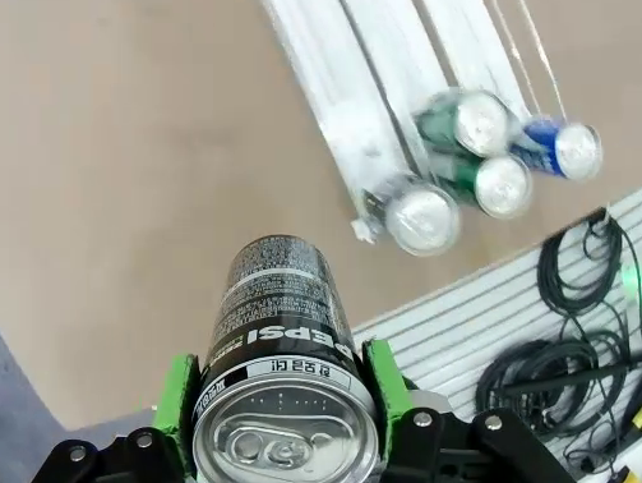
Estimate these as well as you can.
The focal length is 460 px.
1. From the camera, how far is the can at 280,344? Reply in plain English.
The can at 280,344 sits 0.138 metres from the camera.
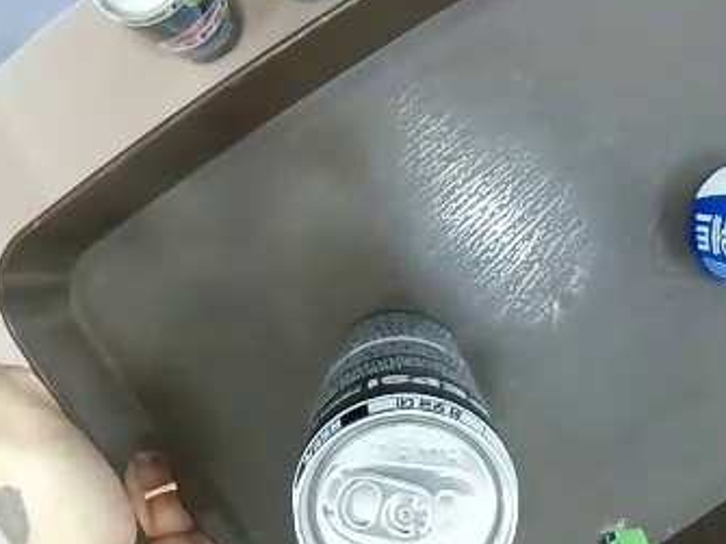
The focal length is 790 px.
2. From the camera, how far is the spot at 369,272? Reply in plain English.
The spot at 369,272 sits 0.311 metres from the camera.
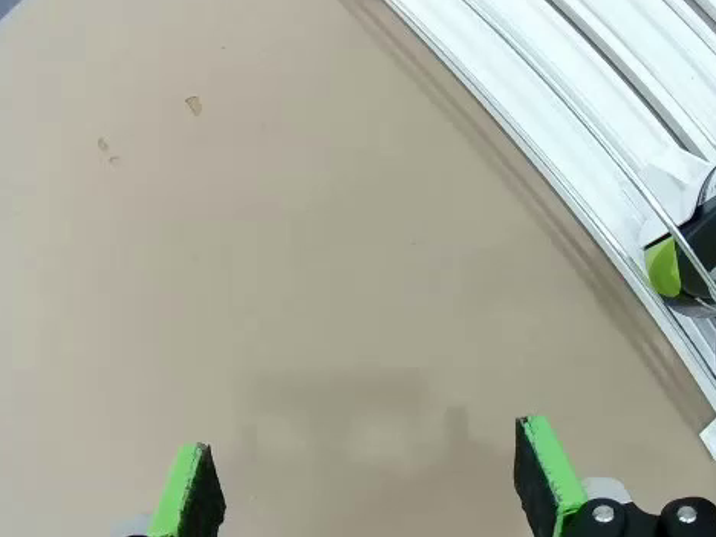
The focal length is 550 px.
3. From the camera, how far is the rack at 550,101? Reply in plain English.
The rack at 550,101 sits 0.250 metres from the camera.
